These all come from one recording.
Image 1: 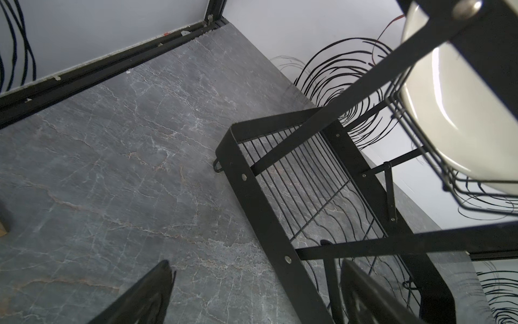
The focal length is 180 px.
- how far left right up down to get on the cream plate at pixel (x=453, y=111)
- Move 0.154 m to the right and 0.059 m up to align with the cream plate at pixel (x=453, y=111).
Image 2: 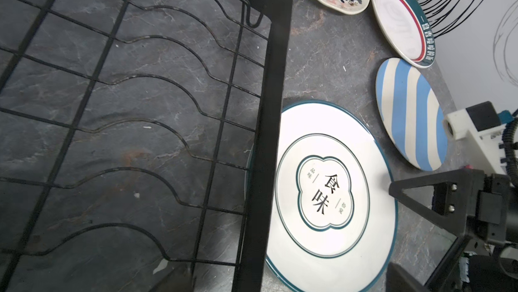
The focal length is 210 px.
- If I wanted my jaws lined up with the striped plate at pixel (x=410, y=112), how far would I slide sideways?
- For the striped plate at pixel (x=410, y=112): 0.227 m to the right.
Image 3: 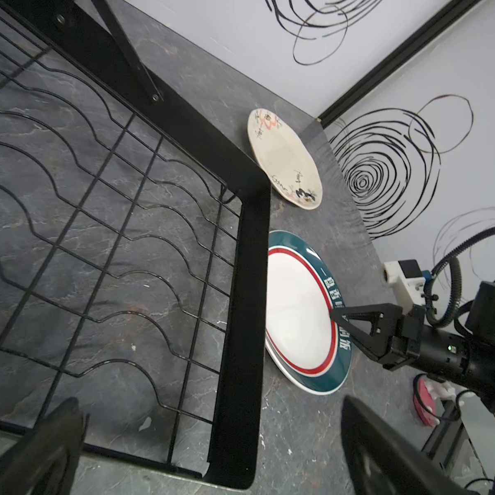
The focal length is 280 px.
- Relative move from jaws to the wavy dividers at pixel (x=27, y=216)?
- 0.137 m to the left, 0.017 m up and 0.137 m forward from the fingertips.
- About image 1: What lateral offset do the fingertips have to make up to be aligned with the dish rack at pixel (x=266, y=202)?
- 0.011 m to the right, approximately.
